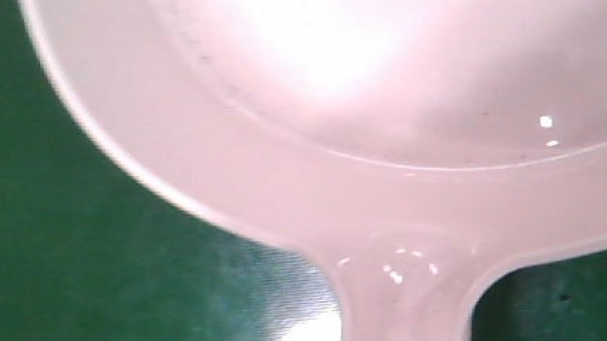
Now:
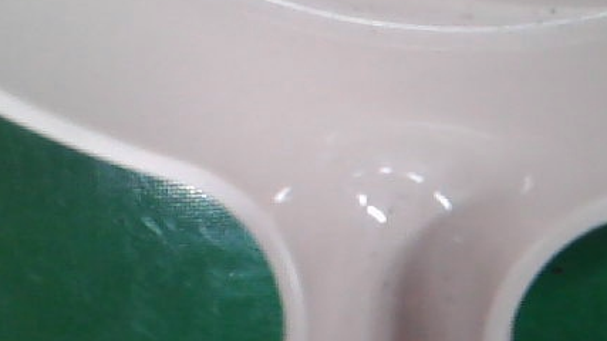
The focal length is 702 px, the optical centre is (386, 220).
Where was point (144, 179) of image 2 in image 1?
[255, 240]
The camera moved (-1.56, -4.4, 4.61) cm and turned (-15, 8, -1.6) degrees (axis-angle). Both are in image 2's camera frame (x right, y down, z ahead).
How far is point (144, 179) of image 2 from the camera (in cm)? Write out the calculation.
In image 1: (255, 240)
Lens distortion: small
Without the rotation = (255, 240) rotated by (15, -8, 1.6) degrees = (146, 45)
Parallax in y = 45 − 179 = -134 px
Pixels from centre = 45 − 220 = -175 px
Depth = (focal length × move down − pixels from centre × move ahead) / parallax = (702 × (-4.4) − (-175) × 4.61) / (-134) = (-3088.8 − (-806.75)) / (-134) = -2282.05 / (-134) = 17.0 cm
